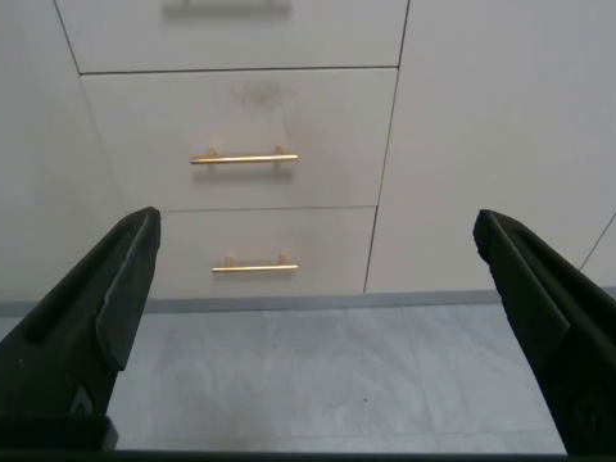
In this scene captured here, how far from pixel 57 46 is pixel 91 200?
0.827 feet

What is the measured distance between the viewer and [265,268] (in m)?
0.812

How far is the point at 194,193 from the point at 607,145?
679 mm

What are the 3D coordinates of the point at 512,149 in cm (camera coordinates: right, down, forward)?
(33.1, -13.3, 69.4)

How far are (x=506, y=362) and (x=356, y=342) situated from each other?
0.298 meters

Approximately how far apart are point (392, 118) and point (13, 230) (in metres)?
0.672

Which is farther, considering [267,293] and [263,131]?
[267,293]

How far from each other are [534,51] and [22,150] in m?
0.745

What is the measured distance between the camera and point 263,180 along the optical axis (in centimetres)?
68.2

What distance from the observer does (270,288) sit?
2.906 ft

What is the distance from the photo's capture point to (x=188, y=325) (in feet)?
2.883

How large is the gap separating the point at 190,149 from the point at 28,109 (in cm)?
22.3

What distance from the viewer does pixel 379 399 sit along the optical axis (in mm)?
805

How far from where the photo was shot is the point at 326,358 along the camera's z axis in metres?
0.841

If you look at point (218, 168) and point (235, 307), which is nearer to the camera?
point (218, 168)

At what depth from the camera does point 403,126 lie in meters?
0.638

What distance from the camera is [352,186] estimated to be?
2.327 ft

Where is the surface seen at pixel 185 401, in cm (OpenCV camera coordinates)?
(-23.2, 32.1, 78.5)

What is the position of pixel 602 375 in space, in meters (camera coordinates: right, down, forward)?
(0.051, 0.025, 0.075)

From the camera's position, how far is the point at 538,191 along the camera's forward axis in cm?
75.9
